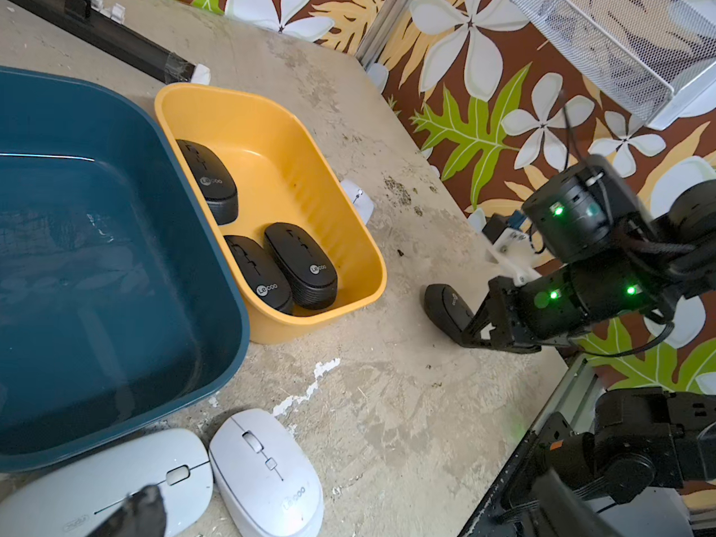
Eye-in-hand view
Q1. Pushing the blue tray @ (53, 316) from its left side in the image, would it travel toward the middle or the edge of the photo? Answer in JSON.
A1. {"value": "the middle"}

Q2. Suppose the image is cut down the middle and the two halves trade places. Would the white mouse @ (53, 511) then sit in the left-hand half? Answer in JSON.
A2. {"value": "no"}

